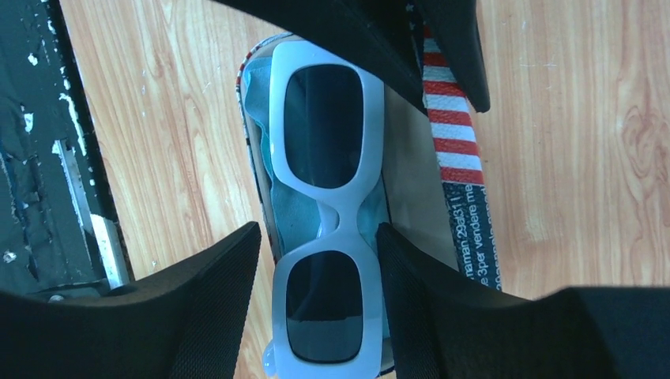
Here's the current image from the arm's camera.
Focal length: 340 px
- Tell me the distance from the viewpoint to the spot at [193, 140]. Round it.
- ~0.24 m
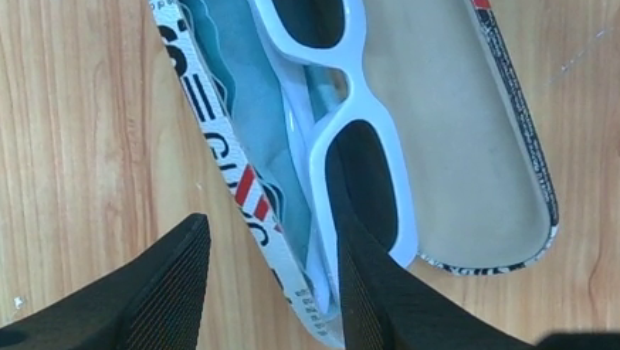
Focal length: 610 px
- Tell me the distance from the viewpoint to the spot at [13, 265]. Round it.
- ~0.22 m
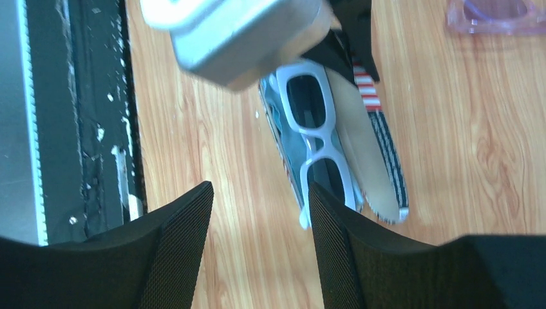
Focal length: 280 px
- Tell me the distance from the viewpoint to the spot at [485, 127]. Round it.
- ~0.27 m
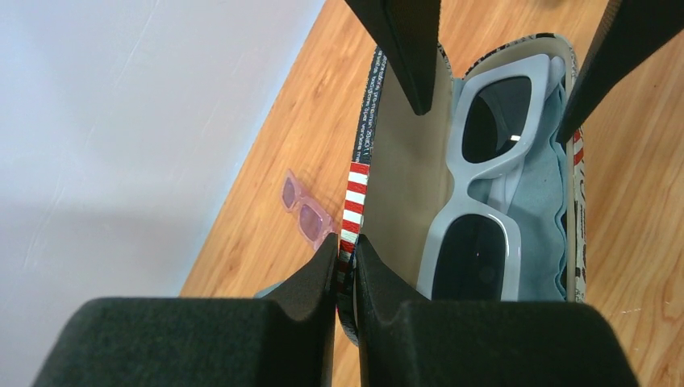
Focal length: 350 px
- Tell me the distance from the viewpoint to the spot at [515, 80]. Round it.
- ~0.16 m
